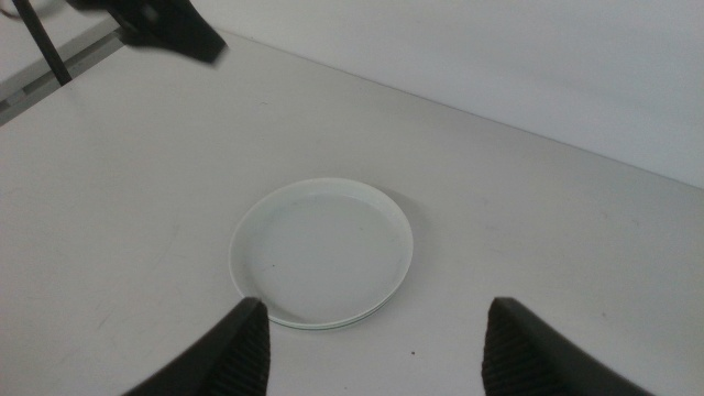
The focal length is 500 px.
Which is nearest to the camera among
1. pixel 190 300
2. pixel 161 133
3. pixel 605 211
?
pixel 190 300

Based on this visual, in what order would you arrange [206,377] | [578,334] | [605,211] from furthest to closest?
[605,211], [578,334], [206,377]

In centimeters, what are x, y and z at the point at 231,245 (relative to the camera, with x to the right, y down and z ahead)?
(-11.6, 4.7, 51.2)

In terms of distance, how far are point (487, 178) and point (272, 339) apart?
0.304m

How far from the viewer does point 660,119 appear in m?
0.533

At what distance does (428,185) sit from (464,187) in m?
0.041

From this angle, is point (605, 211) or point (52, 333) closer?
point (52, 333)

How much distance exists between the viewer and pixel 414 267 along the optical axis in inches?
19.99

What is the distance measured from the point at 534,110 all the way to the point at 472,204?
15.3cm

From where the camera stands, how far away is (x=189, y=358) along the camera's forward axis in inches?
3.41

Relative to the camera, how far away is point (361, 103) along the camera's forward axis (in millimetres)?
680

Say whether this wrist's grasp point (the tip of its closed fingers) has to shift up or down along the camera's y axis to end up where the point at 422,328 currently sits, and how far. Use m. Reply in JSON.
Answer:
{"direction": "down", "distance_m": 0.087}

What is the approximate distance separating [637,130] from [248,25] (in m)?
0.562

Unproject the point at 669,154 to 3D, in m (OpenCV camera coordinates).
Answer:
(0.361, -0.051, 0.554)

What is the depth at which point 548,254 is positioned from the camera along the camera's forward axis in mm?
509

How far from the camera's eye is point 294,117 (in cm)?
66.8

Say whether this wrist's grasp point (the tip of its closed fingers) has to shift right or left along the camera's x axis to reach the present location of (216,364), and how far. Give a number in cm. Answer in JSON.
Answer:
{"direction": "left", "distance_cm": 2.9}

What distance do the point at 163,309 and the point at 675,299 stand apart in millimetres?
491

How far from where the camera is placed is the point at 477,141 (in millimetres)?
623

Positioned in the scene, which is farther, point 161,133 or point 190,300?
point 161,133

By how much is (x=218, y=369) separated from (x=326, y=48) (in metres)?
0.689

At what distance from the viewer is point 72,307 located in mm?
498

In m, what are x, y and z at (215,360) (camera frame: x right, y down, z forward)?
(-0.022, 0.027, 0.085)

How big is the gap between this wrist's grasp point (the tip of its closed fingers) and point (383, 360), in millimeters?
345

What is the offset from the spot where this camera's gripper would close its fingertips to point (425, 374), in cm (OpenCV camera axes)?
(6.3, 12.0, 31.5)

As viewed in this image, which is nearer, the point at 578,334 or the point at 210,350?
the point at 210,350

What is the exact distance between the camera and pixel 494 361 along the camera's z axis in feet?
0.364
